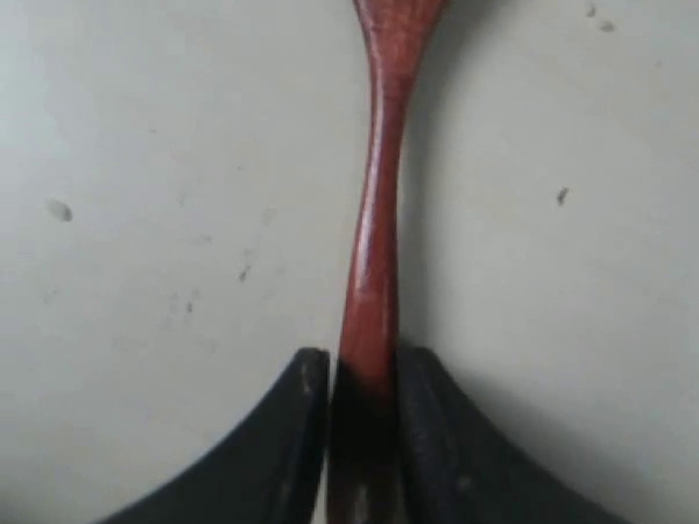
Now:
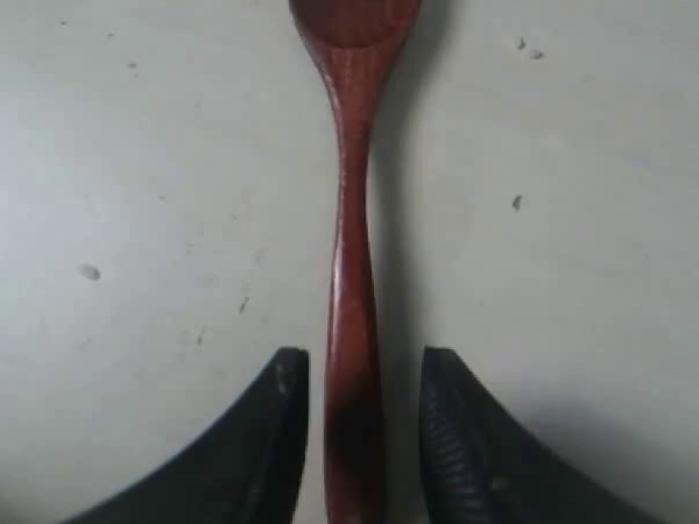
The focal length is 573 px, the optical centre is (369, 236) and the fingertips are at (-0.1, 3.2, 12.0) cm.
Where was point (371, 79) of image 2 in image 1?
[416, 25]
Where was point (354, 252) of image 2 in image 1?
[381, 237]
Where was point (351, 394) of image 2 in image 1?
[364, 391]
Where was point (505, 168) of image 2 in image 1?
[554, 155]
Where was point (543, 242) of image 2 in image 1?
[583, 245]
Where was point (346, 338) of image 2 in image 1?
[364, 331]
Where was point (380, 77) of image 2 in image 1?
[427, 24]
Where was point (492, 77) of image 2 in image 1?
[554, 45]
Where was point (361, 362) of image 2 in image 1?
[378, 359]
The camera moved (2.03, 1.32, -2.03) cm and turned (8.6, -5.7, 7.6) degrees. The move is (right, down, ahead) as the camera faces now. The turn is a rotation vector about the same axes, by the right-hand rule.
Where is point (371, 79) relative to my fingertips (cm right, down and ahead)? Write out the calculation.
Match in image 1: (416, 25)
Lens distortion: small
Without the rotation = (416, 25) rotated by (-8.6, 5.7, -7.6) degrees = (449, 109)
Disparity in x = 449 - 371 = 78 px
Pixels from centre = 449 - 369 = 80 px
Depth = (focal length * move right - pixels from centre * move ahead) / disparity = (573 * 2.03 - 80 * (-2.03)) / 78 = (1163.19 - (-162.4)) / 78 = 1325.59 / 78 = 17.0 cm
Right of the camera = (x - centre x) * depth / focal length = (371 - 369) * 17.0 / 573 = 0.1 cm
Down from the camera = (y - centre y) * depth / focal length = (79 - 236) * 17.0 / 573 = -4.7 cm
Offset = (right, down, depth) - fingertips = (0.1, -4.7, 17.0) - (-0.1, 3.2, 12.0) = (0.2, -7.9, 5.0) cm
Between the fingers? no
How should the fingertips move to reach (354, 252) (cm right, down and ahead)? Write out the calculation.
Match in image 1: (381, 237)
Lens distortion: small
Without the rotation = (381, 237) rotated by (-8.6, 5.7, -7.6) degrees = (445, 318)
Disparity in x = 445 - 354 = 91 px
Pixels from centre = 445 - 369 = 76 px
Depth = (focal length * move right - pixels from centre * move ahead) / disparity = (573 * 2.03 - 76 * (-2.03)) / 91 = (1163.19 - (-154.28)) / 91 = 1317.47 / 91 = 14.5 cm
Right of the camera = (x - centre x) * depth / focal length = (354 - 369) * 14.5 / 573 = -0.4 cm
Down from the camera = (y - centre y) * depth / focal length = (252 - 236) * 14.5 / 573 = 0.4 cm
Offset = (right, down, depth) - fingertips = (-0.4, 0.4, 14.5) - (-0.1, 3.2, 12.0) = (-0.3, -2.8, 2.5) cm
Between the fingers? no
